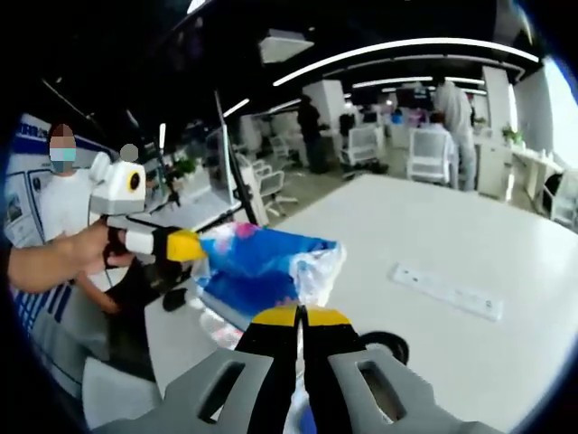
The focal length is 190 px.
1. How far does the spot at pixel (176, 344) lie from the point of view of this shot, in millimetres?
306 millimetres.
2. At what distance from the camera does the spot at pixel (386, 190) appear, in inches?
Looks like 30.6 inches.
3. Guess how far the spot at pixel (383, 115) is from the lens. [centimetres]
The spot at pixel (383, 115) sits about 308.8 centimetres away.
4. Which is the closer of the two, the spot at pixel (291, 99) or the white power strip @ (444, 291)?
The white power strip @ (444, 291) is closer to the camera.
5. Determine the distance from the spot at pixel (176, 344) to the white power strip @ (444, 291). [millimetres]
About 611 millimetres, straight-line.
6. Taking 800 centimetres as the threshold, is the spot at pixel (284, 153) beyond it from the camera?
no
